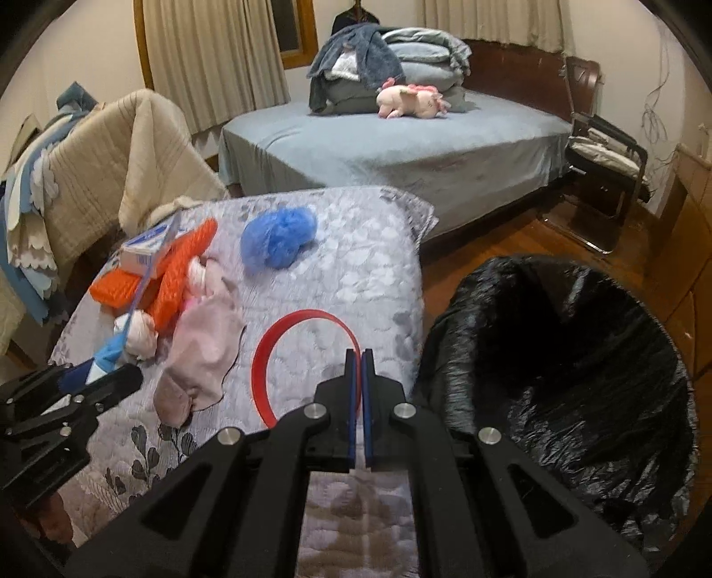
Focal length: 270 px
[request] Work out which of the bed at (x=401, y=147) and the pink sock is closer to the camera.
[reply] the pink sock
[request] What's the actual width across the blue plastic bag at (x=278, y=238)?
[reply] around 8.9cm
[request] Quick check: how far is the pink sock at (x=200, y=347) from the blue plastic bag at (x=278, y=238)?
[reply] around 14.0cm
